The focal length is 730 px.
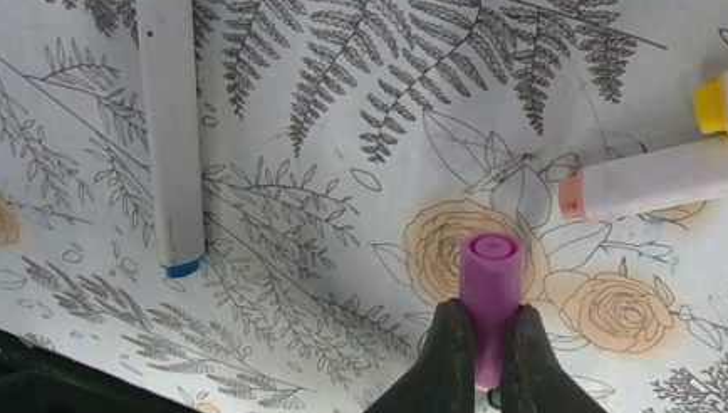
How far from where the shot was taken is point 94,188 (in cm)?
24.2

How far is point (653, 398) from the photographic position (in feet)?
0.63

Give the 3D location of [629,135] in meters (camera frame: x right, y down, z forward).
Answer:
(0.060, -0.016, 0.156)

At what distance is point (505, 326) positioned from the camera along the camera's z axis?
0.426 feet

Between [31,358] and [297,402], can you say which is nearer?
[297,402]

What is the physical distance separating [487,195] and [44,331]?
19.6 cm

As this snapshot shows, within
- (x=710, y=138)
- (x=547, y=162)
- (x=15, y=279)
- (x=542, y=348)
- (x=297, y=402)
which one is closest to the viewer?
(x=542, y=348)

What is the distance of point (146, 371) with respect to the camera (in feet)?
0.94

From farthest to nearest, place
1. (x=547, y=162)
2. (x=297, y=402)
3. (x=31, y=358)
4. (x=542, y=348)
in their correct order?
1. (x=31, y=358)
2. (x=297, y=402)
3. (x=547, y=162)
4. (x=542, y=348)

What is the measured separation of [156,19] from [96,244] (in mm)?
100

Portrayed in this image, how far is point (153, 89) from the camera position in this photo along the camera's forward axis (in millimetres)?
195

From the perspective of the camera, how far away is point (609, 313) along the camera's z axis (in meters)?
0.18

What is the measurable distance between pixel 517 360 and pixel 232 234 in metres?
0.14

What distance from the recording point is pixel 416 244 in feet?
0.65

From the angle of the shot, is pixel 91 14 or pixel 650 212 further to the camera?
pixel 91 14

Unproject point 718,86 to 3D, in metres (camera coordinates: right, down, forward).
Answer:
(0.071, -0.024, 0.136)

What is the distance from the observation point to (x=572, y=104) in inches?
6.27

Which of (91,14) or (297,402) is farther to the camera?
(297,402)

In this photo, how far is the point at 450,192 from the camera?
0.18 meters

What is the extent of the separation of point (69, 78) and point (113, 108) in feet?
0.05

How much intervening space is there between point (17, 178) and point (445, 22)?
16.0 cm

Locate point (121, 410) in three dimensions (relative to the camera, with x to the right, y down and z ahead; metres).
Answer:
(-0.049, 0.043, 0.161)
